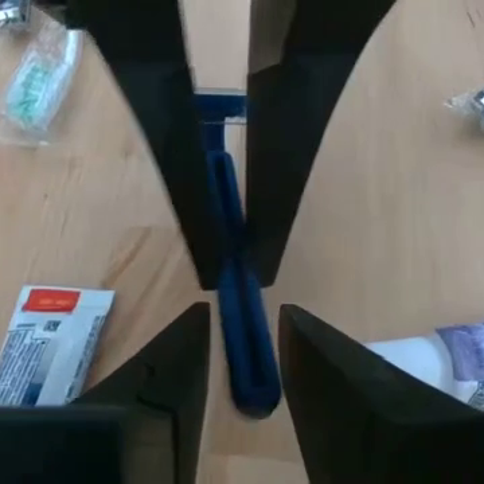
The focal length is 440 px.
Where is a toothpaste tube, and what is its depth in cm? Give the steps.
Position in the image: (61, 313)
Opposite edges: (7, 334), (91, 361)
Size in the image = √((91 - 7)² + (361 - 334)²) = 88 px
Physical size ≈ 3.1 cm
Distance from the camera = focal length · physical size / size in the image = 440 · 3.1 / 88 = 15.5 cm
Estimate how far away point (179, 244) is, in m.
0.169
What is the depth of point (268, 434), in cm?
13.5
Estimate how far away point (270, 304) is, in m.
0.154
